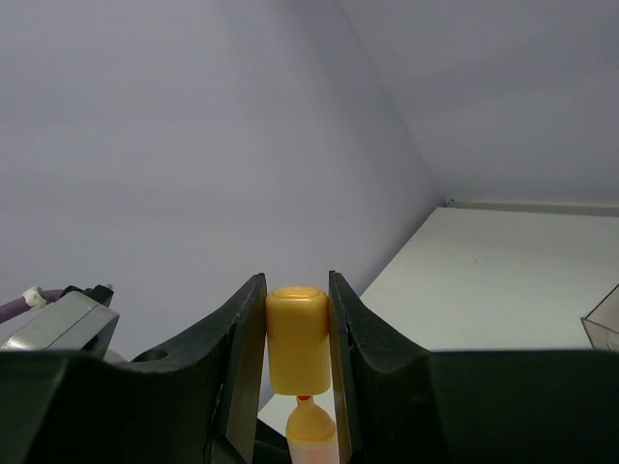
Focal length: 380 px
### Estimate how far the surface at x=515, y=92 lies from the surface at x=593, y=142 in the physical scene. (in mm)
138 millimetres

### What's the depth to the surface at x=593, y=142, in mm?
571 millimetres

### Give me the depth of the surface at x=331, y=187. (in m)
0.752 metres

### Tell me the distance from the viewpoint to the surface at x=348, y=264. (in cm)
79.2 centimetres

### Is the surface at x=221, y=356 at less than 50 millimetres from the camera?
no

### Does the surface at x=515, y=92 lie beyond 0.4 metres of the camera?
yes

